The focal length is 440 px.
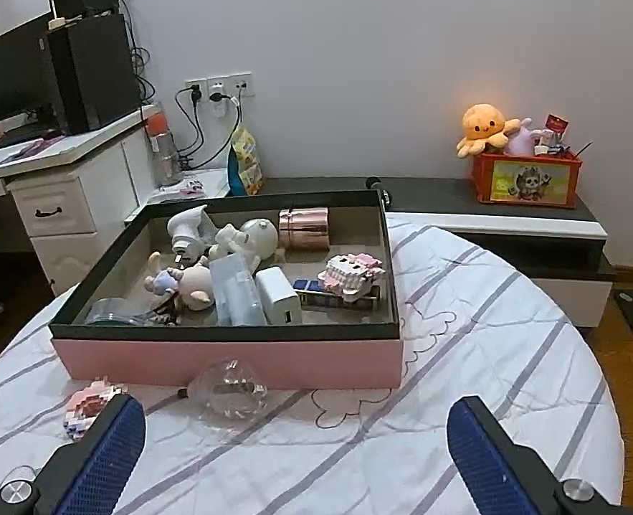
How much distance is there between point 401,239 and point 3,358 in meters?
0.447

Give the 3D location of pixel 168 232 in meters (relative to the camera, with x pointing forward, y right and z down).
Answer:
(0.513, -0.178, -0.031)

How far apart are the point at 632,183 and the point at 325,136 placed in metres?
1.166

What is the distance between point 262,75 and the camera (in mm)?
1402

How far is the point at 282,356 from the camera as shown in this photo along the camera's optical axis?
30.2 cm

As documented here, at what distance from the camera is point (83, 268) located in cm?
125.7

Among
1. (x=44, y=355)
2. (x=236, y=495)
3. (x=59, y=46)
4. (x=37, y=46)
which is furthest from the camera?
(x=37, y=46)

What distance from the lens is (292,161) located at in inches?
60.59

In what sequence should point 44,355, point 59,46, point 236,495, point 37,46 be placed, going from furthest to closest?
1. point 37,46
2. point 59,46
3. point 44,355
4. point 236,495

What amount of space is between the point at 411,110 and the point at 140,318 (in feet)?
4.145

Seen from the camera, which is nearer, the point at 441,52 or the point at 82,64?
the point at 82,64

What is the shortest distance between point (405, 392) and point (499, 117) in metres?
1.140

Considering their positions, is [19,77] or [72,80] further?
[19,77]

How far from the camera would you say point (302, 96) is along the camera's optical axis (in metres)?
1.420

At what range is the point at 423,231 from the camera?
50.2cm

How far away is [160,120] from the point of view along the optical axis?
1409 millimetres

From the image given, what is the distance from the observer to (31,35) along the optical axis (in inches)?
48.59

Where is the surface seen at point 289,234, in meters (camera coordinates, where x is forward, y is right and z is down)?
(0.462, -0.028, -0.024)

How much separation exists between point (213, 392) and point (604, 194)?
5.287 feet

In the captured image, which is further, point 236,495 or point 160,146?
point 160,146

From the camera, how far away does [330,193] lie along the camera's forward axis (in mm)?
488

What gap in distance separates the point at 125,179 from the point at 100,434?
1386mm

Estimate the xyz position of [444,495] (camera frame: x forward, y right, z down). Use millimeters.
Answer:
(226, 78, 139)
